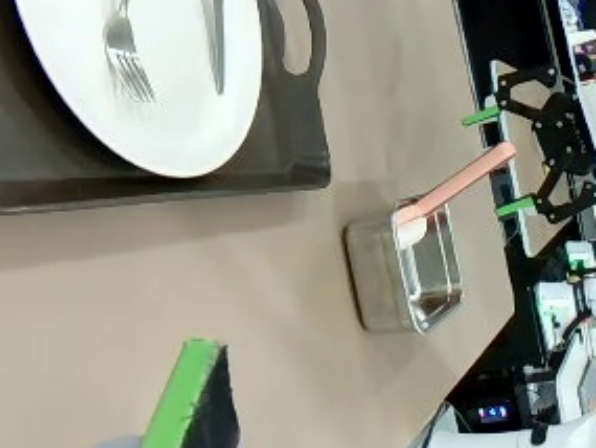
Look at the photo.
### Determine whether the point at (x=588, y=141) is positioned farther from the camera than the point at (x=47, y=344).
Yes

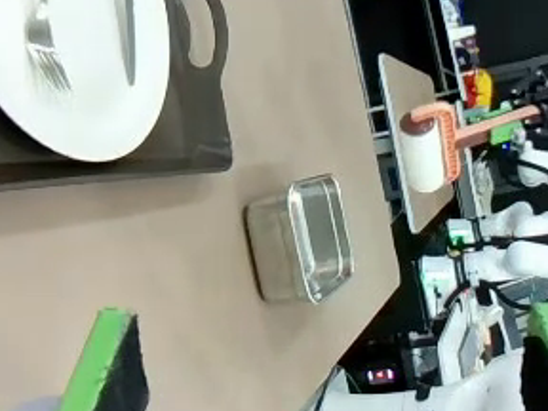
### Determine whether the point at (x=301, y=18) is positioned farther from the camera than the point at (x=58, y=160).
Yes

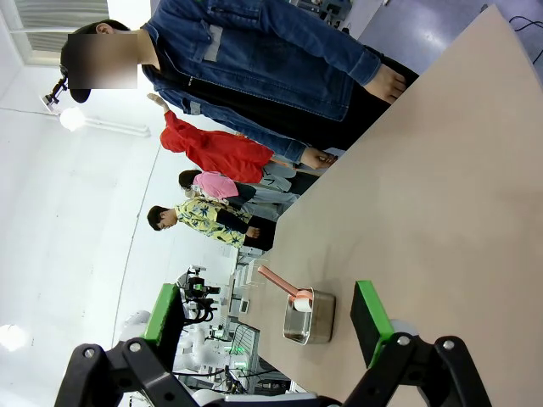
### Determine whether the point at (x=23, y=150) is positioned farther from the camera than the point at (x=284, y=53).
Yes

